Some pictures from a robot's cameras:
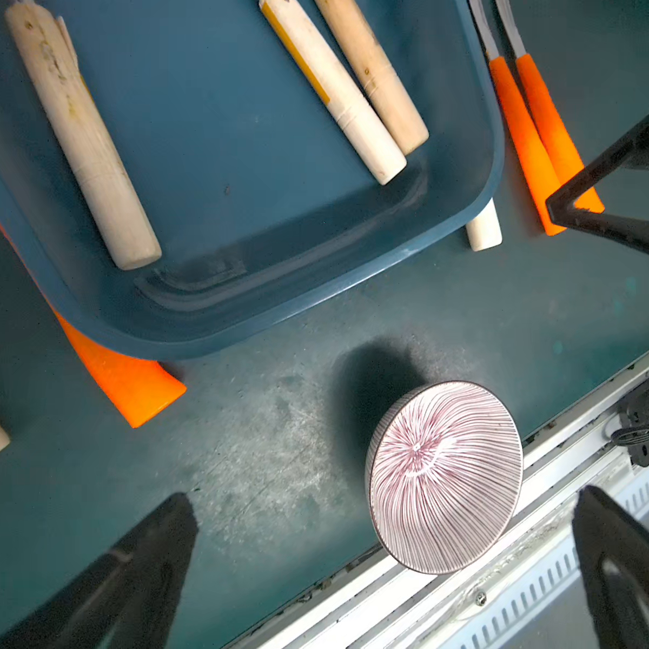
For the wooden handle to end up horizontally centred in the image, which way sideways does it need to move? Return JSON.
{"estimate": "right"}

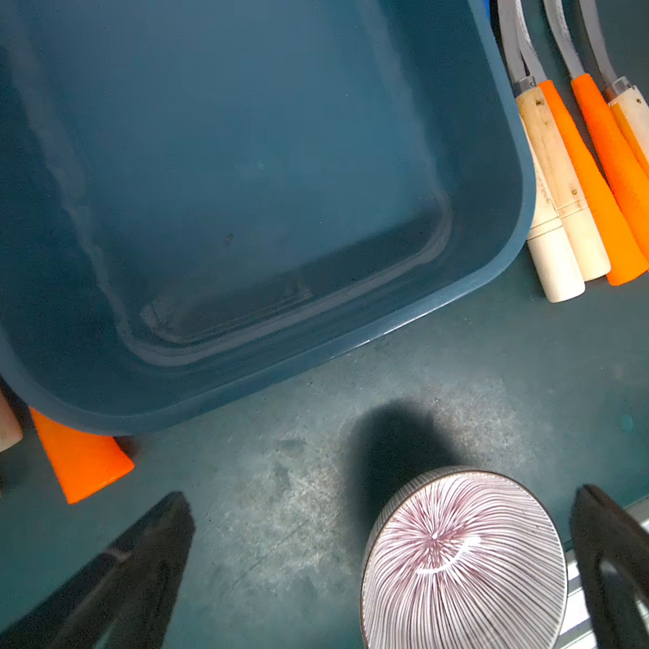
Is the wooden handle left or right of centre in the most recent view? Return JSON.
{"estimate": "right"}

